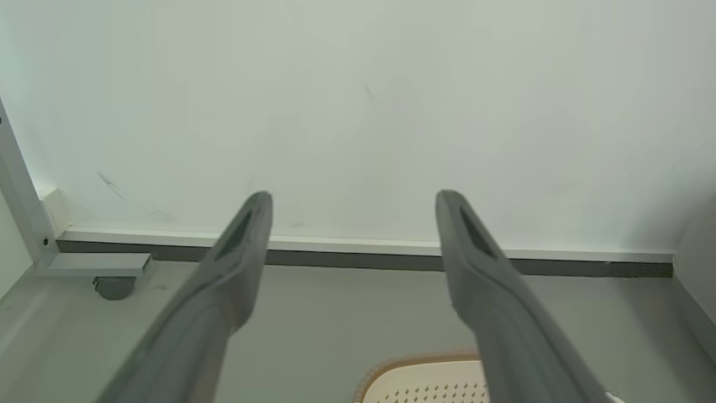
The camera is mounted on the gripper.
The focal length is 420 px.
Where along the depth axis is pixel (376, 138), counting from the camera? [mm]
655 mm, roughly.
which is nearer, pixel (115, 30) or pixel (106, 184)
Looks like pixel (115, 30).
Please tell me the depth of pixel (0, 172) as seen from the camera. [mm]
Somewhere near 538 mm.
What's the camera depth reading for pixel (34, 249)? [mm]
613 mm, roughly.
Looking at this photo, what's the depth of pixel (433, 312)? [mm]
About 719 mm.
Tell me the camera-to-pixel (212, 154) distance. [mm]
Somewhere near 658 mm.
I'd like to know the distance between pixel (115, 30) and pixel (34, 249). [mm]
It comes to 352 mm.
